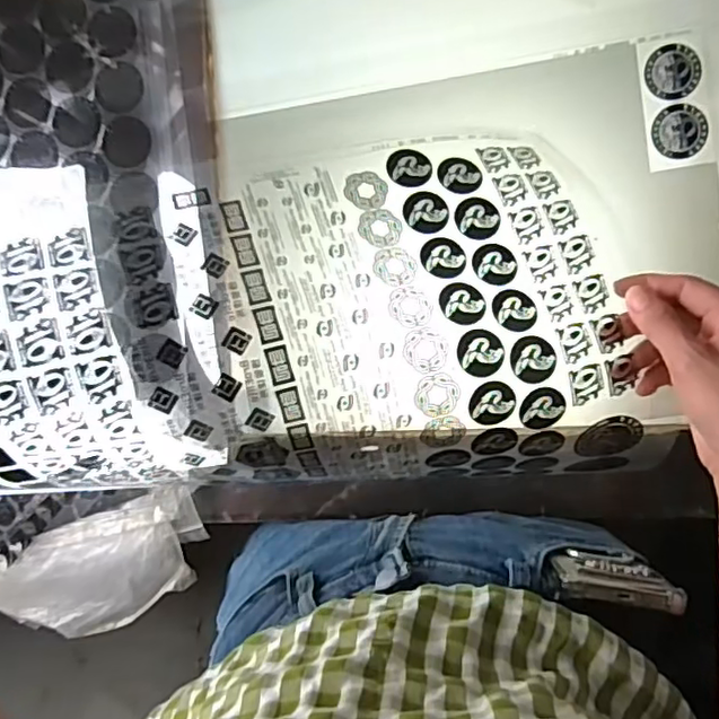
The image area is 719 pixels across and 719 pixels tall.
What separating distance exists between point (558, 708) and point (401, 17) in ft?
1.717

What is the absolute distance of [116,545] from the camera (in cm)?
58.4

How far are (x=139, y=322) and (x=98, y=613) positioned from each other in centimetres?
37.0

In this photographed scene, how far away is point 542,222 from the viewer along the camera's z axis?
0.402 meters

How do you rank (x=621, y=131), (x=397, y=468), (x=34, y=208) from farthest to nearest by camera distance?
1. (x=34, y=208)
2. (x=621, y=131)
3. (x=397, y=468)

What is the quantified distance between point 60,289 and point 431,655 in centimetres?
25.6

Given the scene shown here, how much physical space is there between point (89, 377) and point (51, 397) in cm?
2.1

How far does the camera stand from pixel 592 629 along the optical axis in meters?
0.311

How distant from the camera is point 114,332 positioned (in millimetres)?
348

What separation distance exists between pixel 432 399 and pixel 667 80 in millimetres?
342

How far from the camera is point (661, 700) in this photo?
30.6 centimetres

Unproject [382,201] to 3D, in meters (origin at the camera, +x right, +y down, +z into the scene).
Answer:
(0.014, -0.092, 0.401)

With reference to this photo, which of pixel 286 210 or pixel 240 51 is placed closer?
pixel 286 210

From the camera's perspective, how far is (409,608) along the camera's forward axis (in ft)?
0.991

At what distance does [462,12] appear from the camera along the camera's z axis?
21.80 inches

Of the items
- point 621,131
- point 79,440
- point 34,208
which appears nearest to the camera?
point 79,440

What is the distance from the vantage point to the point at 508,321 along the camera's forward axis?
1.243 feet

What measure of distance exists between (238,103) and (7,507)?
0.404m

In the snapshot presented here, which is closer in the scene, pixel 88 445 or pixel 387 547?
pixel 88 445

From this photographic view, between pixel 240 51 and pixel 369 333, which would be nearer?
pixel 369 333

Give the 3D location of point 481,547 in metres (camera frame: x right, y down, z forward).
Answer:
(0.082, 0.128, 0.441)

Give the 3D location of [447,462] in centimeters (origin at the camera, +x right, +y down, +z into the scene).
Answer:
(5.4, 6.4, 40.4)

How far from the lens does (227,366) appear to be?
0.353m
